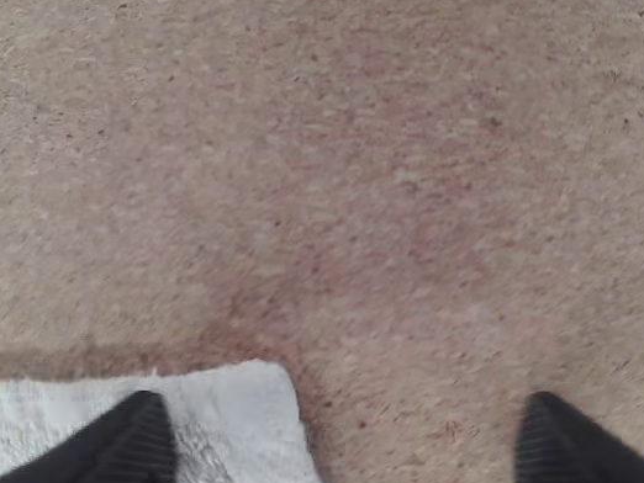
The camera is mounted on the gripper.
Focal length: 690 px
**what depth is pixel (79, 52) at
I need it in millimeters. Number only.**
103

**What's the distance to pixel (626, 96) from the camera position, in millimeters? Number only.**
95

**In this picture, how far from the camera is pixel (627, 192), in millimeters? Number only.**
97

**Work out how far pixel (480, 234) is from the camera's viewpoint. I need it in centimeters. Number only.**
9.9

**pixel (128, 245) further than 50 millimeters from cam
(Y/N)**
Y

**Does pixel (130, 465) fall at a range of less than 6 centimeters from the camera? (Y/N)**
N

